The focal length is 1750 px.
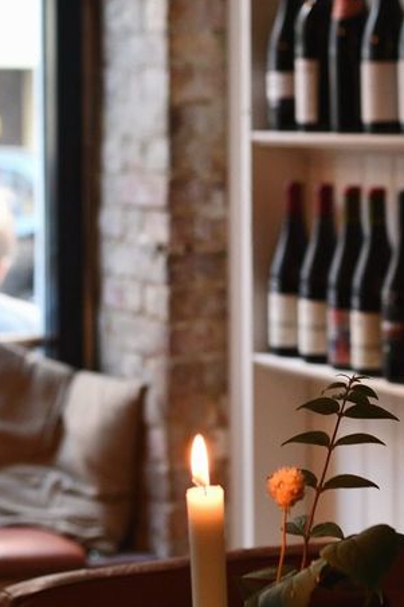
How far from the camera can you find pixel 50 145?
4537mm

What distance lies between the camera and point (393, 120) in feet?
10.7

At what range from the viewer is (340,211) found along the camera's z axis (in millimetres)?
3612

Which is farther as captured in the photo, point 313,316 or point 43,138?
point 43,138

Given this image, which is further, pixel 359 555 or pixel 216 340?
pixel 216 340

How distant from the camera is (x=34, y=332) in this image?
182 inches

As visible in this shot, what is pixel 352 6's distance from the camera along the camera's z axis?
134 inches

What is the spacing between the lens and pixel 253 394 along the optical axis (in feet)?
12.1

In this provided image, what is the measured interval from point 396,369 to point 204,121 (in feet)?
3.74

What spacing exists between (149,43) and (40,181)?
0.58m

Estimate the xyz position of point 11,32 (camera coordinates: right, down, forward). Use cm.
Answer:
(-50, -71, 458)

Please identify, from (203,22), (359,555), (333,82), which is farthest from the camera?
(203,22)

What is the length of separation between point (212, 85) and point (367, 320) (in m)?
1.04

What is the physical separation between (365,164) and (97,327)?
1.24m

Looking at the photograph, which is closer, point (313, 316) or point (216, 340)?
point (313, 316)

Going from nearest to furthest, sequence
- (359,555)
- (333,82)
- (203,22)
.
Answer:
1. (359,555)
2. (333,82)
3. (203,22)

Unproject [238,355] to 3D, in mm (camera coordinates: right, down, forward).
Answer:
(86, 122, 4199)

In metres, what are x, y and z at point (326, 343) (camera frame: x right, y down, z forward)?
(0.25, 0.08, 3.50)

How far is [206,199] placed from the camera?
13.7 ft

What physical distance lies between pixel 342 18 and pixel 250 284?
0.59 metres

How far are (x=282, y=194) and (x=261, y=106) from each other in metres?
0.19

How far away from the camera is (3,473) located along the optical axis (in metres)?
4.18

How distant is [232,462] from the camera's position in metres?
4.20
